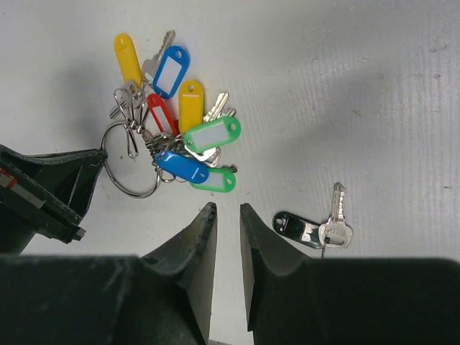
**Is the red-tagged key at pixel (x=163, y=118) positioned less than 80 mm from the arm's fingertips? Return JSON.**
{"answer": false}

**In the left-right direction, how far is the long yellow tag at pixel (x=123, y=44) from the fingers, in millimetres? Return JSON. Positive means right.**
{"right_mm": -96}

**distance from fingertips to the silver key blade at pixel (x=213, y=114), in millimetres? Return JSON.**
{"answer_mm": 110}

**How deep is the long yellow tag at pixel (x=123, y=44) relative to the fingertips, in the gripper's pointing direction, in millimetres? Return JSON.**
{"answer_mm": 168}

